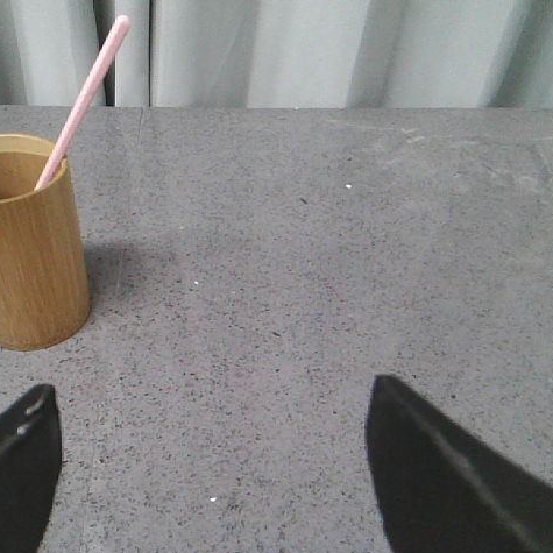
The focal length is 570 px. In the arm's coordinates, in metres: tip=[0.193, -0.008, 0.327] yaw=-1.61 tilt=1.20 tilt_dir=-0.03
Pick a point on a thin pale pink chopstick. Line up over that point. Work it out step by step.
Thin pale pink chopstick: pixel (121, 23)
Spot straight below the gripper: below the image
Offset right in the image ≈ -0.051 m
Offset up in the image ≈ 0.255 m
Image right, in the arm's axes = (cos(yaw), sin(yaw)) = (cos(-1.61), sin(-1.61)) = (-0.039, -0.999)
Image up, in the arm's axes = (-sin(yaw), cos(yaw)) = (0.999, -0.039)
Move = offset right × image right + offset up × image up = -0.051 × (-0.039, -0.999) + 0.255 × (0.999, -0.039) = (0.257, 0.041) m
New position = tip + move = (0.193, -0.008) + (0.257, 0.041) = (0.450, 0.033) m
Distance to move = √(0.257² + 0.041²) = 0.260 m
Lined up before moving (within 0.02 m)? 0.260 ≥ 0.02, so no
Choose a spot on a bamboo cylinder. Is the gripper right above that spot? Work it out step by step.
Bamboo cylinder: pixel (13, 235)
Spot straight below the gripper: below the image
Offset right in the image ≈ -0.123 m
Offset up in the image ≈ 0.197 m
Image right, in the arm's axes = (cos(yaw), sin(yaw)) = (cos(-1.61), sin(-1.61)) = (-0.039, -0.999)
Image up, in the arm's axes = (-sin(yaw), cos(yaw)) = (0.999, -0.039)
Move = offset right × image right + offset up × image up = -0.123 × (-0.039, -0.999) + 0.197 × (0.999, -0.039) = (0.202, 0.115) m
New position = tip + move = (0.193, -0.008) + (0.202, 0.115) = (0.395, 0.107) m
Distance to move = √(0.202² + 0.115²) = 0.232 m
Lined up (within 0.02 m)? 0.232 ≥ 0.02, so no
